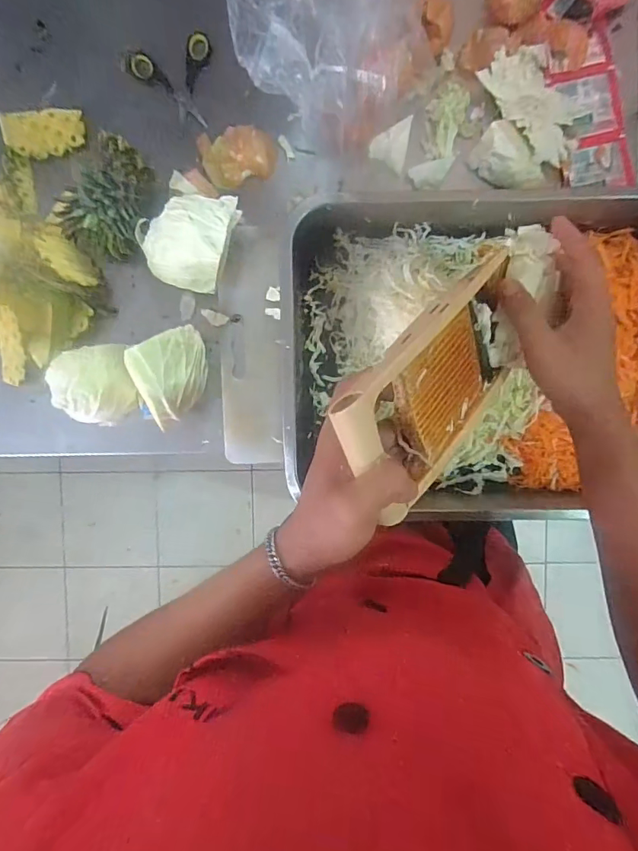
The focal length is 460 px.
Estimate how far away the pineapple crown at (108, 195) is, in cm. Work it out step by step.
Edge pixels: (138, 151), (78, 246)
Real size parallel to the image plane ≈ 12.9 cm
Apparent size = sqrt((138 - 78)^2 + (246 - 151)^2) = 112 px
Depth = focal length * real size / apparent size = 460 * 12.9 / 112 = 53.0 cm
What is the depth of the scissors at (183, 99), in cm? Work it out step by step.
Edge pixels: (201, 33), (202, 127)
Real size parallel to the image plane ≈ 11.4 cm
Apparent size = sqrt((202 - 201)^2 + (127 - 33)^2) = 94 px
Depth = focal length * real size / apparent size = 460 * 11.4 / 94 = 55.8 cm
